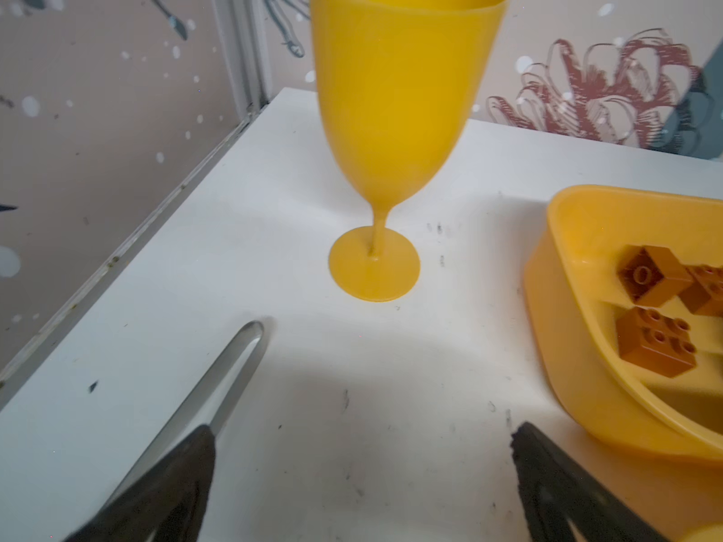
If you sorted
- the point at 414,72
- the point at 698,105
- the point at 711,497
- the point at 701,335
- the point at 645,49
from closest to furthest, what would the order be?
the point at 414,72, the point at 711,497, the point at 701,335, the point at 645,49, the point at 698,105

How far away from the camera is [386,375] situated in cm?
19.5

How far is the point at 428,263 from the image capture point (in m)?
0.250

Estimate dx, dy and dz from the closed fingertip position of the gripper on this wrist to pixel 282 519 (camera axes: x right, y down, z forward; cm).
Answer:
(-3.9, 6.4, 5.4)

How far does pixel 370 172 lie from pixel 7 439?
9.07 inches

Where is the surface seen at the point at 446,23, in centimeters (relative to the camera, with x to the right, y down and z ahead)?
(2.8, -7.7, 9.9)

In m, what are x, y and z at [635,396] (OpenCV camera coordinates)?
(0.117, 0.050, 0.130)

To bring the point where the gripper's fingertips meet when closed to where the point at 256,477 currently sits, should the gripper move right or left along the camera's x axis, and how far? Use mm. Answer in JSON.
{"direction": "left", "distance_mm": 55}

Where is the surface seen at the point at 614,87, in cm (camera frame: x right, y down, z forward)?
(31.0, -21.1, 36.7)

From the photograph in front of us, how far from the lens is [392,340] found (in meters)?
0.209

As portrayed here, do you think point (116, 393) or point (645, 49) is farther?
point (645, 49)

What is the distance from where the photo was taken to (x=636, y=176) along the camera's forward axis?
0.350 metres

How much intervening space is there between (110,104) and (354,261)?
25.1cm

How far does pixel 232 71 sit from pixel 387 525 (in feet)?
1.591

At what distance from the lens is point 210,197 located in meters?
0.286

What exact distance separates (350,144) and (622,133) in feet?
1.472

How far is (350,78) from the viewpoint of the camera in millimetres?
118

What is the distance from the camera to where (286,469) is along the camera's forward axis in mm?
162

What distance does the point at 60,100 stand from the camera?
228 mm

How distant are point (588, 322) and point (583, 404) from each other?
0.158ft

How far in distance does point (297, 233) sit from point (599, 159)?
37.4 cm

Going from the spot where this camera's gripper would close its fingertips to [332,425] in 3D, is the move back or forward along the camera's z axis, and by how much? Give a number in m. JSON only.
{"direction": "forward", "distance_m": 0.080}

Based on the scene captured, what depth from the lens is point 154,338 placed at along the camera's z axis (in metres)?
0.200

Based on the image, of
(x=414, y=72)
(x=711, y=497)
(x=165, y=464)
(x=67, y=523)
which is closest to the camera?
(x=165, y=464)

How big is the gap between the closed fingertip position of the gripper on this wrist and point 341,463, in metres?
0.085

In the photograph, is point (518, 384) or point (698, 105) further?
point (698, 105)
